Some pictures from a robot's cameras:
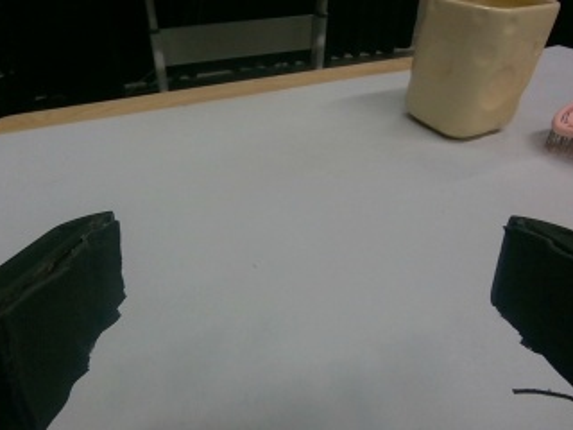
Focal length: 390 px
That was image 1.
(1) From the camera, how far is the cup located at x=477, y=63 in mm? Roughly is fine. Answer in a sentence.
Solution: From where the picture was taken, the cup located at x=477, y=63 is about 318 millimetres away.
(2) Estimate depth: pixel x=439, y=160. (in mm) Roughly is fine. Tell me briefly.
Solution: Pixel x=439, y=160 appears at a camera distance of 338 millimetres.
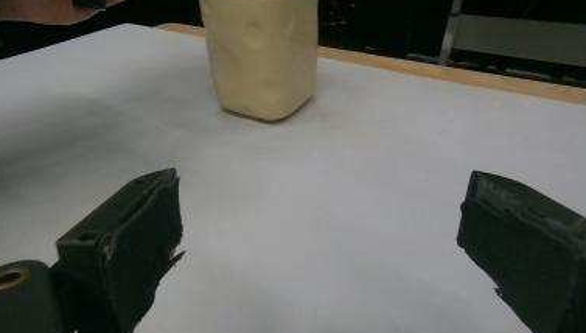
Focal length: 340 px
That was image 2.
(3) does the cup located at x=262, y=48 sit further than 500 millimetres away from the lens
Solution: Nope.
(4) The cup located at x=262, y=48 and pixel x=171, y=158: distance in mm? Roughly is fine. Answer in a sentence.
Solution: From the cup located at x=262, y=48 to pixel x=171, y=158 it is 115 millimetres.
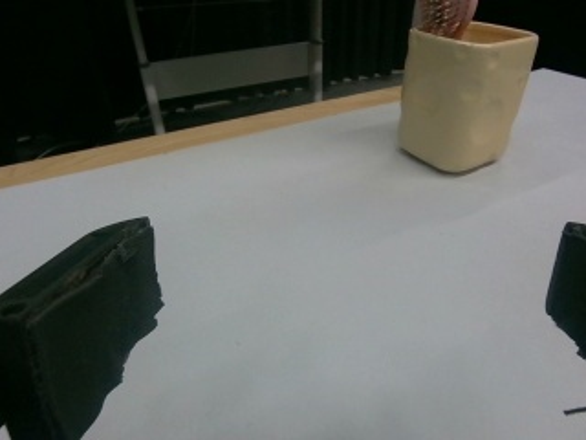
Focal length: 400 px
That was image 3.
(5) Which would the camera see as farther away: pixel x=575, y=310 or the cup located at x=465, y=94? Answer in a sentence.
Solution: Checking pixel x=575, y=310 against the cup located at x=465, y=94, the farther from the camera turns out to be the cup located at x=465, y=94.
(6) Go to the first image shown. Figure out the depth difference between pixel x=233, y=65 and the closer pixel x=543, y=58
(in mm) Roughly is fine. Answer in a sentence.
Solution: Pixel x=233, y=65 is more remote from the camera than pixel x=543, y=58 by 1340 millimetres.
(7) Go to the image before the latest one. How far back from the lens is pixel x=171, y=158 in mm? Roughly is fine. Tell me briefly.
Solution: Pixel x=171, y=158 lies at roughly 277 millimetres from the camera.
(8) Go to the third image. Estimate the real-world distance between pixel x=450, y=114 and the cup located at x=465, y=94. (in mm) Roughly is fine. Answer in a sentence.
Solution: Between pixel x=450, y=114 and the cup located at x=465, y=94, the distance is 19 millimetres.
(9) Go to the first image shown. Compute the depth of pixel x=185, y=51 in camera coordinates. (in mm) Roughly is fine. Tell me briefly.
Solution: From the lens, pixel x=185, y=51 is about 1645 millimetres away.
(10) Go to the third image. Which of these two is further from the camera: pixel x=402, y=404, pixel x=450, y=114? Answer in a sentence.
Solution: Measured from the camera, the farther of pixel x=402, y=404 and pixel x=450, y=114 is pixel x=450, y=114.
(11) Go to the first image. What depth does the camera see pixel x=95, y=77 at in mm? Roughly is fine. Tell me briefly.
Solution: The distance from the camera to pixel x=95, y=77 is 1565 millimetres.
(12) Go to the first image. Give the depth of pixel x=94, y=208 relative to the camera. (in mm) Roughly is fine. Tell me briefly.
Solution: The distance between the lens and pixel x=94, y=208 is 270 millimetres.
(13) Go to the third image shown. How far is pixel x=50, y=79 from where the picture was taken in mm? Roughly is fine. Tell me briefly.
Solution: Pixel x=50, y=79 has a depth from the camera of 1497 millimetres.
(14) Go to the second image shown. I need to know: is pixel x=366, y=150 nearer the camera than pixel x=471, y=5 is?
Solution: Yep.
